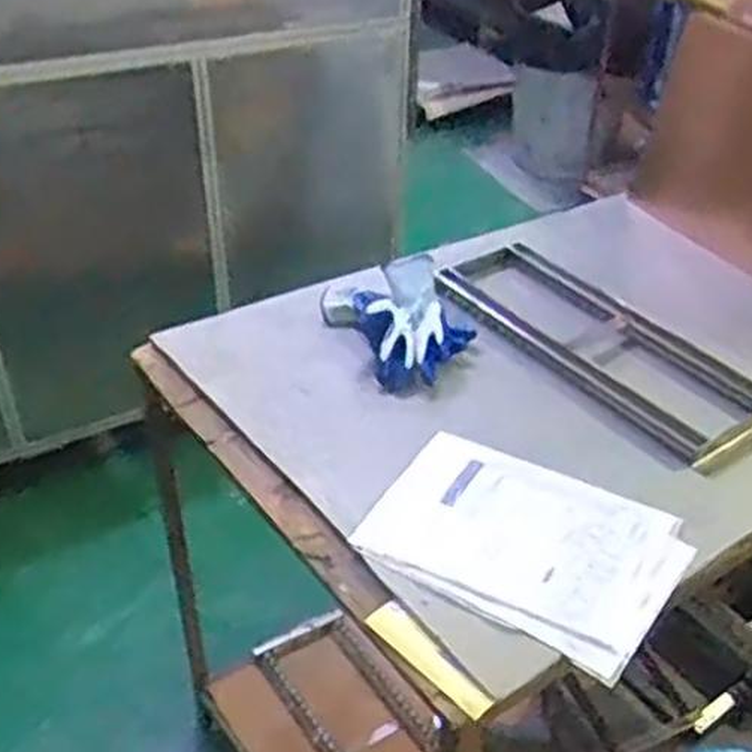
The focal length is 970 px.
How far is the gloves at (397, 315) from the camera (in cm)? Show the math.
Edges: (340, 287), (405, 393)
True span ~ 16.8 cm
Span in the image = sqrt((405 - 340)**2 + (393 - 287)**2) = 124 px
Distance from the camera = focal length * true span / span in the image = 970 * 16.8 / 124 = 131.4 cm
